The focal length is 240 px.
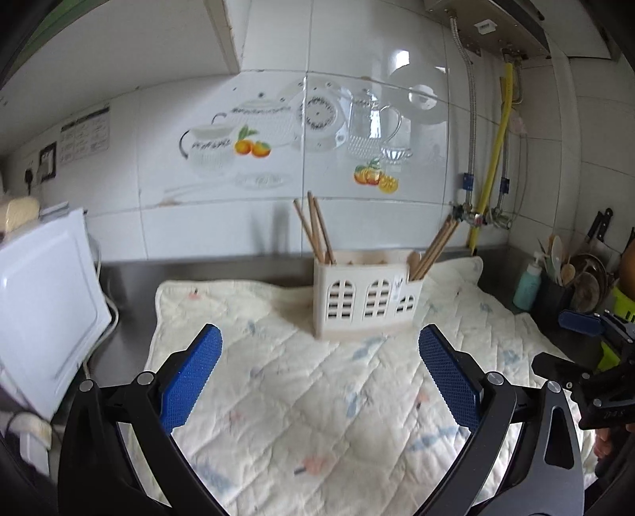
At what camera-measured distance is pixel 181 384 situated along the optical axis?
0.222 ft

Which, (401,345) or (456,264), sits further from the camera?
(456,264)

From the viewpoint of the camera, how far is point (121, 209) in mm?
369

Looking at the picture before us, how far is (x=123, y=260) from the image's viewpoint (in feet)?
1.325

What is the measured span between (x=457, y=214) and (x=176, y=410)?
625 mm

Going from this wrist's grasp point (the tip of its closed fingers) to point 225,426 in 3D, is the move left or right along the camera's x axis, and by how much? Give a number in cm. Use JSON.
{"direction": "left", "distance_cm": 11.7}

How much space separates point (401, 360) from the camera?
1.181 feet

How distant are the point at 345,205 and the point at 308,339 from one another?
264mm

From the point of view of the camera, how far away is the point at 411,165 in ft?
1.548

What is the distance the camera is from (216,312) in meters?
0.439

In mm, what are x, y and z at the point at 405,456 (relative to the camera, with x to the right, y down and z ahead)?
(98, 231, 200)

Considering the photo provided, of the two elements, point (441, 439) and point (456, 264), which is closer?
point (441, 439)

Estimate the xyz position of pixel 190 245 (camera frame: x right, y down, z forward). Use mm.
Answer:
(-256, -23, 434)

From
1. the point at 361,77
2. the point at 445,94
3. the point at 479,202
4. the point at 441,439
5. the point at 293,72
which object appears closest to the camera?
the point at 441,439

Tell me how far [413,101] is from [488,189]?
29.0 centimetres

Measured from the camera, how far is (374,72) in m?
0.382

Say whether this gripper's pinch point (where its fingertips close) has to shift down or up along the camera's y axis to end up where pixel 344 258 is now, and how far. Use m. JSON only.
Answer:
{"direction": "up", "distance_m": 0.031}

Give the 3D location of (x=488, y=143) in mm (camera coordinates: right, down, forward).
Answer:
(448, -304, 489)

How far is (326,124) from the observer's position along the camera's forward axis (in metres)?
0.409

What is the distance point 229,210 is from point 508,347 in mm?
606

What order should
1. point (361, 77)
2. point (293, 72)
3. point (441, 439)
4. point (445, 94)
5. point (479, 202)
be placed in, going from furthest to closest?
point (479, 202), point (445, 94), point (361, 77), point (293, 72), point (441, 439)

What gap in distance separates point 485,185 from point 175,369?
0.678m

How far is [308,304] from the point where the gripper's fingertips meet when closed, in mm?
354

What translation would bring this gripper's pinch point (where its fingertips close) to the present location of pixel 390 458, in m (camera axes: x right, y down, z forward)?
(0.080, 0.196, 0.071)

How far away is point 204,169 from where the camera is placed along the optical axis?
389mm

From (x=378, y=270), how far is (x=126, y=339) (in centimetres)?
49.9

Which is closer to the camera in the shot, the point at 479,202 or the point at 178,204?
the point at 178,204
